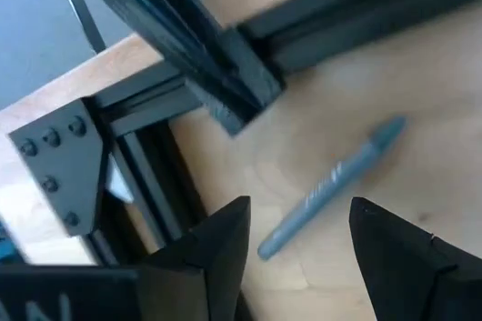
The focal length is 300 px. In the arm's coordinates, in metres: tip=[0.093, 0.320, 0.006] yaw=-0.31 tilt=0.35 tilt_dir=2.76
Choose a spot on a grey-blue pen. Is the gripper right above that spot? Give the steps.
Grey-blue pen: pixel (332, 186)
Spot straight below the gripper: (313, 193)
Gap right in the image: about 0.008 m
Gap up in the image: about 0.005 m
Image right, in the arm's axes = (cos(yaw), sin(yaw)) = (cos(-0.31), sin(-0.31)) = (0.952, -0.305)
Image up, in the arm's axes = (-sin(yaw), cos(yaw)) = (0.305, 0.952)
Move = gap right * image right + gap up * image up = 0.008 * (0.952, -0.305) + 0.005 * (0.305, 0.952) = (0.009, 0.002) m
Goal = tip + move = (0.093, 0.320) + (0.009, 0.002) = (0.102, 0.322) m
Distance to move = sqrt(0.009^2 + 0.002^2) = 0.009 m
Lined up (within 0.02 m)? 0.009 < 0.02, so yes
